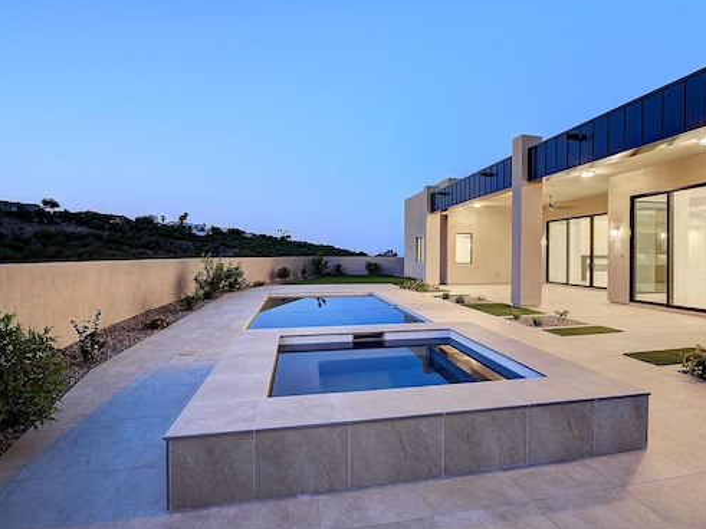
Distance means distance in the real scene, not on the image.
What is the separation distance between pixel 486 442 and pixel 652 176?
10.3m

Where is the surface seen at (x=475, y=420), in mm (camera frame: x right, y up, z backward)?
(818, -1040, -2845)

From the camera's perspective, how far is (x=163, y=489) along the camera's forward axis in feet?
9.26

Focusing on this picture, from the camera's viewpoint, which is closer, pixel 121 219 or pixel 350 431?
pixel 350 431

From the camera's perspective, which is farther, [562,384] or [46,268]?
[46,268]

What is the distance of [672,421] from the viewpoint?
11.4ft

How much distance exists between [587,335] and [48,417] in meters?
7.20

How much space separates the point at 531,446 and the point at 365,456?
1.17m

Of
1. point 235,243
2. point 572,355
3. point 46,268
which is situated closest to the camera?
point 572,355

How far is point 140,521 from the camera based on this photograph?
246cm

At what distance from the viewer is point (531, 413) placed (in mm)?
2922

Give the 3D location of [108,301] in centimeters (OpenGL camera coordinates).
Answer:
(-460, -71, -877)

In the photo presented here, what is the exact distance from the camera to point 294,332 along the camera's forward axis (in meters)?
6.05

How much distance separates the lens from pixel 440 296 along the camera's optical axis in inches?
525

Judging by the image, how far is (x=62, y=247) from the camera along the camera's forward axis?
1764 cm

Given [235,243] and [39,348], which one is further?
[235,243]

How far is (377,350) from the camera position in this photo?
6.10 metres

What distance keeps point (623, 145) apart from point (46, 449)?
30.6 feet

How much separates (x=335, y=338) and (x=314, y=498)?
355cm

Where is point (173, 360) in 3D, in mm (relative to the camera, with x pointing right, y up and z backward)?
(-2360, -1278, -6029)

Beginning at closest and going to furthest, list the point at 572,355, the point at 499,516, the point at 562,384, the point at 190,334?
the point at 499,516
the point at 562,384
the point at 572,355
the point at 190,334

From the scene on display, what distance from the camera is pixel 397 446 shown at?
9.08ft

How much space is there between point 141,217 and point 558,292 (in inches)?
1029
